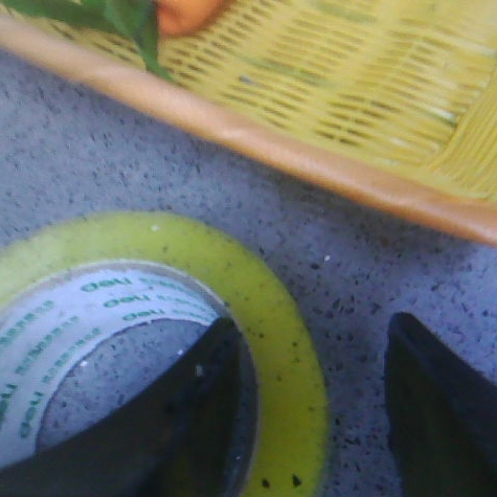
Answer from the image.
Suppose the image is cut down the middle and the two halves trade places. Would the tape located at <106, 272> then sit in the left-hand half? no
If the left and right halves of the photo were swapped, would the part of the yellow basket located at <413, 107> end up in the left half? yes
